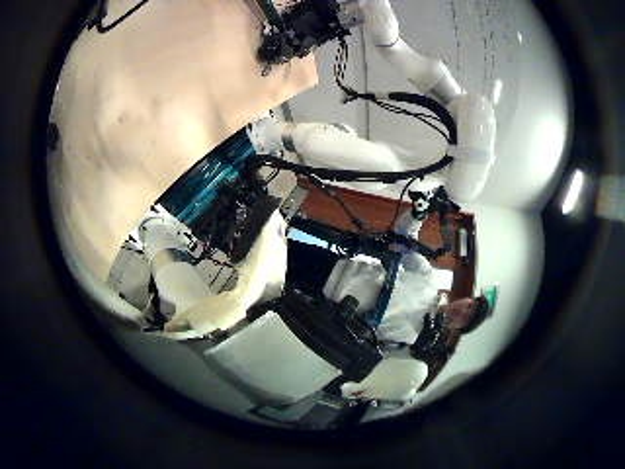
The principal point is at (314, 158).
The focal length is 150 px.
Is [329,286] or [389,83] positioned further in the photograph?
[389,83]

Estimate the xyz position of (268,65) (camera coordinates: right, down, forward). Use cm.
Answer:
(-14.1, -28.5, 39.4)

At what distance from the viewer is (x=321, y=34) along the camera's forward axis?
359mm

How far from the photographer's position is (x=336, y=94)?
3.710 ft

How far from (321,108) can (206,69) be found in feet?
3.562

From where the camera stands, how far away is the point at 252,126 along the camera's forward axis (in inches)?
17.84

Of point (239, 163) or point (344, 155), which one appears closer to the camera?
point (344, 155)

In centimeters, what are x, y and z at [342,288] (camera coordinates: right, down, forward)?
(11.7, 53.8, 47.9)

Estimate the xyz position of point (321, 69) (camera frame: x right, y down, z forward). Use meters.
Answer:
(0.052, -0.696, 1.046)

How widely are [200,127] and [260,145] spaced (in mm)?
222

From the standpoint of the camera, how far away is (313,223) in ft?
2.487

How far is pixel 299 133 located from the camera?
388mm

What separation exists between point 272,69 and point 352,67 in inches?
29.79

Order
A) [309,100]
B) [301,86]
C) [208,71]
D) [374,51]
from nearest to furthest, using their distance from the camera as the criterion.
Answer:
[208,71], [301,86], [374,51], [309,100]

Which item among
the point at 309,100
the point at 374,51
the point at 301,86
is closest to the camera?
the point at 301,86

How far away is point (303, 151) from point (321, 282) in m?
0.604

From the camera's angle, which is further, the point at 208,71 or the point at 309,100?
the point at 309,100

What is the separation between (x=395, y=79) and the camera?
0.866 meters

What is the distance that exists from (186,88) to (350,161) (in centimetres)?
38.7

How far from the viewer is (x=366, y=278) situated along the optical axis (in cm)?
50.3

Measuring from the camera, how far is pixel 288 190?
1.729m

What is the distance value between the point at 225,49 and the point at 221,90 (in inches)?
4.35

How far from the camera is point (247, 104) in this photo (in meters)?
0.382
